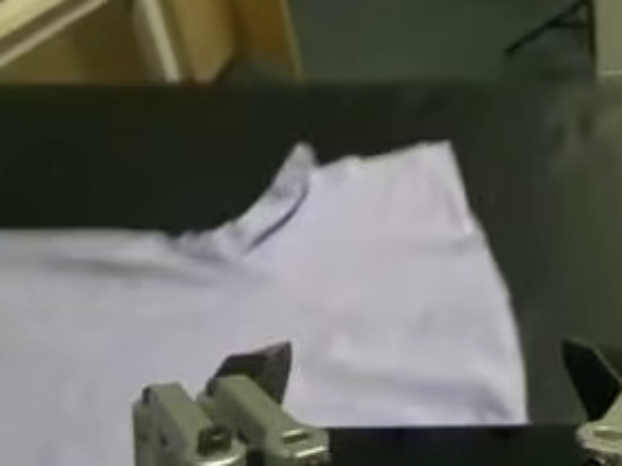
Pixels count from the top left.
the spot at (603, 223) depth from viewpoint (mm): 428
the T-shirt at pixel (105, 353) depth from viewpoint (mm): 432
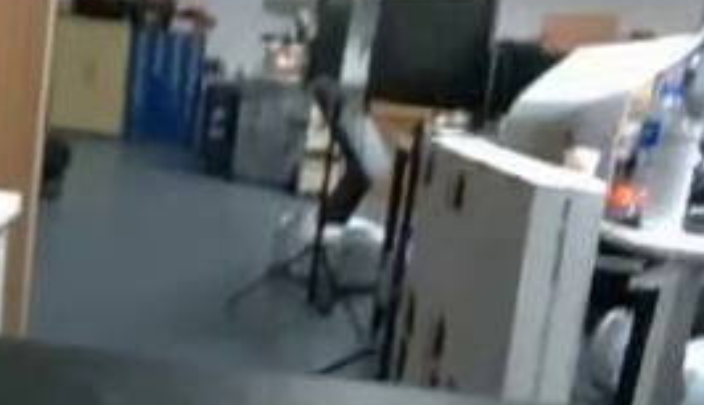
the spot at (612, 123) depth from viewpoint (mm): 2548
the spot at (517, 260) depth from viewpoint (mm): 1419
